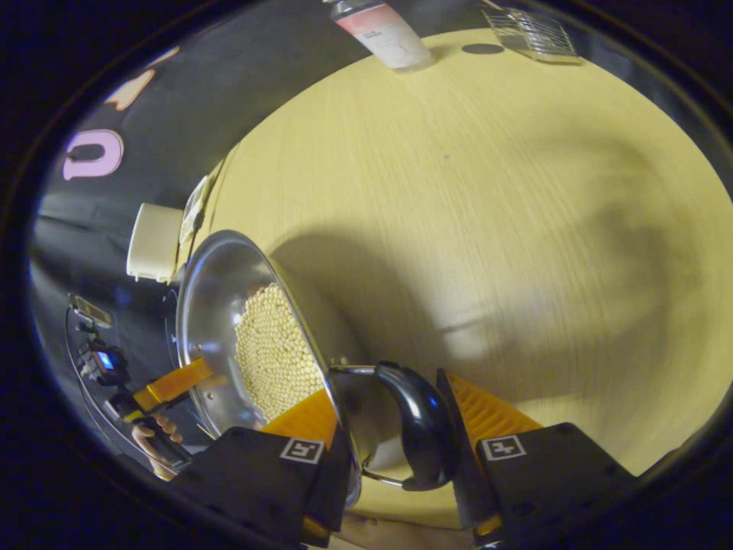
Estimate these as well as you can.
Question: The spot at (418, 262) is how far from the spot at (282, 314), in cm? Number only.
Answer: 13.9

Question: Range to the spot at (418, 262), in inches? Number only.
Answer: 6.4

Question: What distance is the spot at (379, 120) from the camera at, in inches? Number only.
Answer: 7.9

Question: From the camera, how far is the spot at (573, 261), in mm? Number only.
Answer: 104

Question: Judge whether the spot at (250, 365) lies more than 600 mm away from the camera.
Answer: no

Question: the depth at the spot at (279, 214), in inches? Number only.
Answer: 10.4

